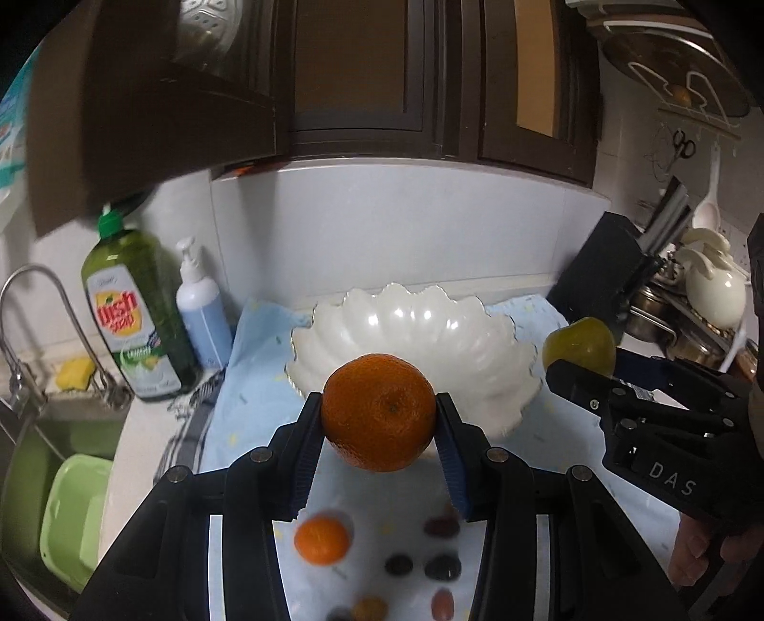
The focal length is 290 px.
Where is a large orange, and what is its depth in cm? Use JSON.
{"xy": [379, 410], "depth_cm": 9.5}
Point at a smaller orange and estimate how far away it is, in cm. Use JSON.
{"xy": [321, 541], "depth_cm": 17.5}
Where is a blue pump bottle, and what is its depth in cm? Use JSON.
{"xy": [203, 315], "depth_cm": 31.2}
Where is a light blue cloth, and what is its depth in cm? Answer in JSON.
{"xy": [258, 406], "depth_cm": 32.2}
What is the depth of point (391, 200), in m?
0.375
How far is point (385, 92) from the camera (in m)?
0.405
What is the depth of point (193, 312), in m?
0.304
